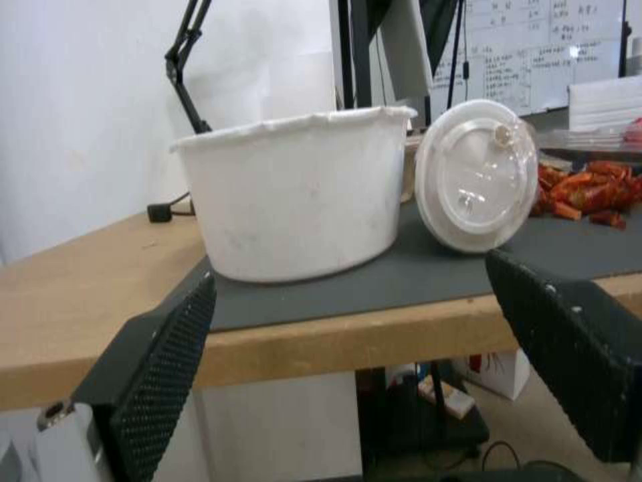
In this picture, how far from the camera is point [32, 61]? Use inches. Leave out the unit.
30.0
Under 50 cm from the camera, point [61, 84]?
no
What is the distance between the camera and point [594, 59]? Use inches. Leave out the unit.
97.4
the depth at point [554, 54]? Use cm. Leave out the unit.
245.3
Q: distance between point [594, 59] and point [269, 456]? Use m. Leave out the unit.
3.113
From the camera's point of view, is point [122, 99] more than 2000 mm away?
no
